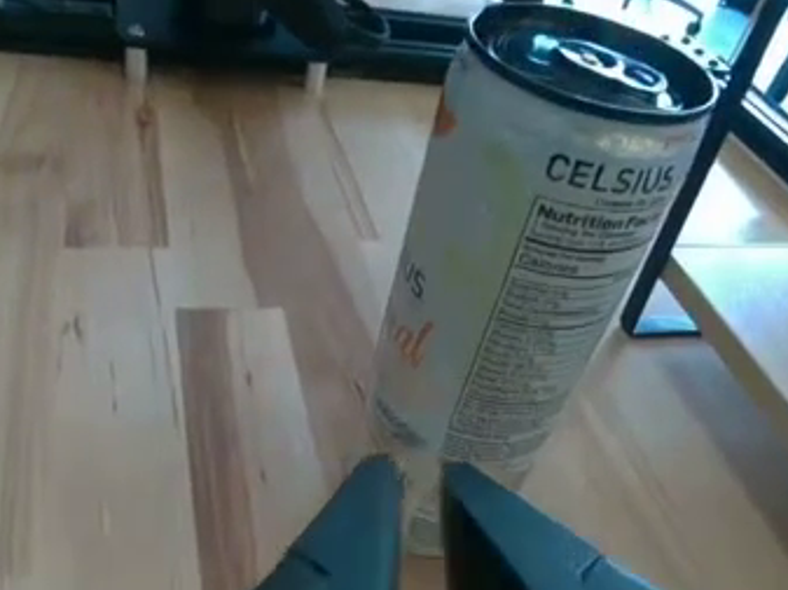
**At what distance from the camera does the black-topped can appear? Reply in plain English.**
It's about 141 millimeters away.

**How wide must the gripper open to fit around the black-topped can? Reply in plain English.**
Around 51 millimeters across.

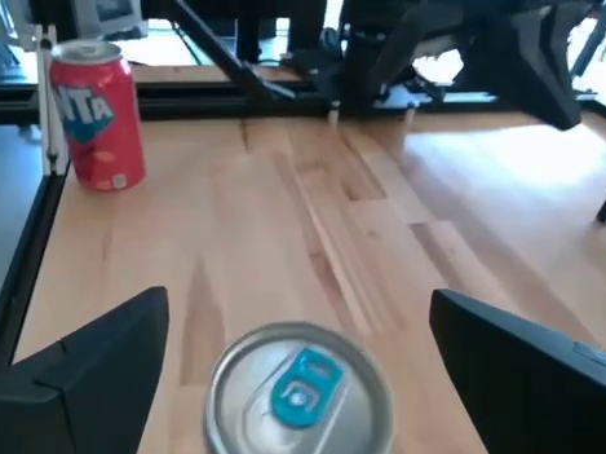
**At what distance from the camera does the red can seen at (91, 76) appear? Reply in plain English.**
It's about 327 millimeters away.

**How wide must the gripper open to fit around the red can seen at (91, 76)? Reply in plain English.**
Around 63 millimeters across.

